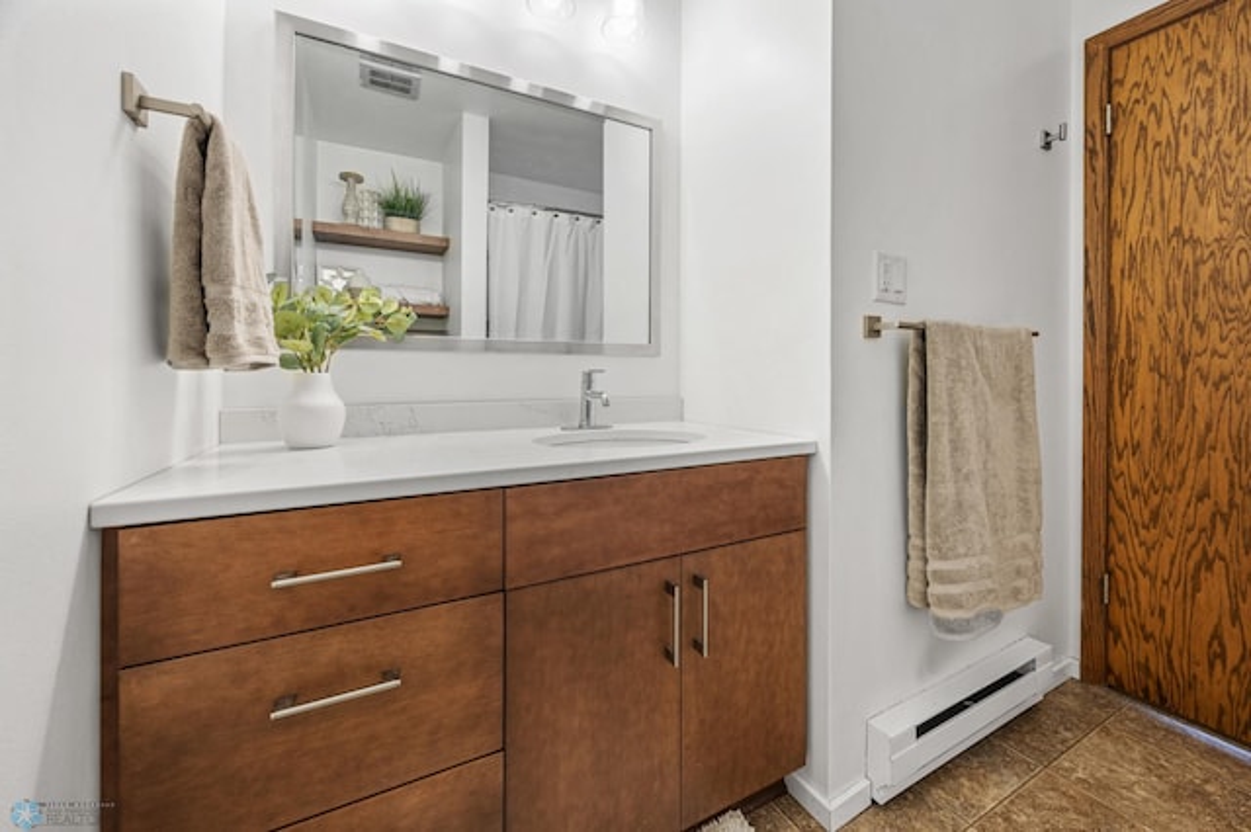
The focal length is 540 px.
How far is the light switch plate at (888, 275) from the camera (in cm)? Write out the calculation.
Opposite edges: (892, 254), (891, 304)
True size ≈ 12.2 cm
Size in the image = √((892 - 891)² + (304 - 254)²) = 50 px
Distance = focal length · true size / size in the image = 540 · 12.2 / 50 = 131.8 cm
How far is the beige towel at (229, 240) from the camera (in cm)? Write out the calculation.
Opposite edges: (213, 114), (213, 368)
True size ≈ 38.1 cm
Size in the image = 368 - 114 = 254 px
Distance = focal length · true size / size in the image = 540 · 38.1 / 254 = 81.0 cm
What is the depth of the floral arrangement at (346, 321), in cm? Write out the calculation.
Opposite edges: (271, 313), (416, 320)
True size ≈ 29.9 cm
Size in the image = √((416 - 271)² + (320 - 313)²) = 145 px
Distance = focal length · true size / size in the image = 540 · 29.9 / 145 = 111.4 cm
